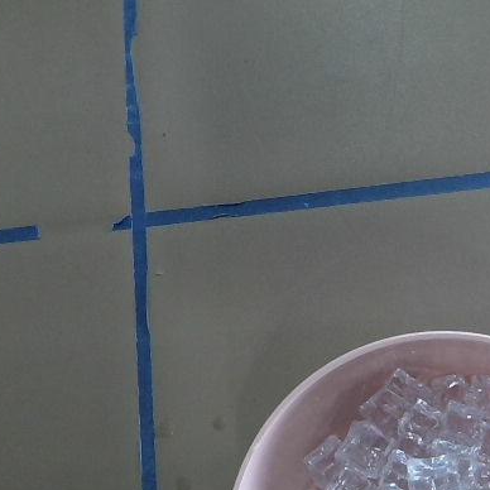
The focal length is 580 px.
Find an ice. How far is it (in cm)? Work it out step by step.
Pixel: (320, 462)
Edge pixels: (315, 449), (337, 471)
Apparent span = sqrt((337 - 315)^2 + (471 - 449)^2) = 31 px
Real span: about 1.7 cm
Distance from the camera = focal length * real span / apparent span = 580 * 1.7 / 31 = 31.8 cm
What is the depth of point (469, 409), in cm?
31.2
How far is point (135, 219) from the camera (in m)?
0.396
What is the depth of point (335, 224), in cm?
37.9
